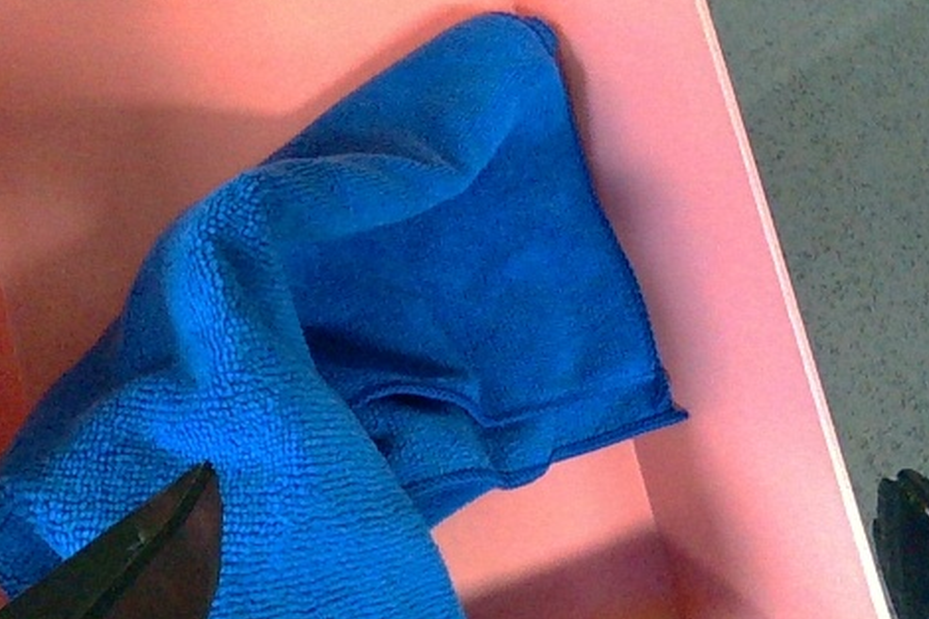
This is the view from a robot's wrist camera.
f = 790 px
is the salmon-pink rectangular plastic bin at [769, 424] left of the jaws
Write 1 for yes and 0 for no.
0

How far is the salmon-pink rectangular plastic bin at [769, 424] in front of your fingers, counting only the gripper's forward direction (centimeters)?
11.9

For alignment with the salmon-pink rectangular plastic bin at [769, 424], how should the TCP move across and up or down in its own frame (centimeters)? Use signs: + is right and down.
[8.4, 8.2]

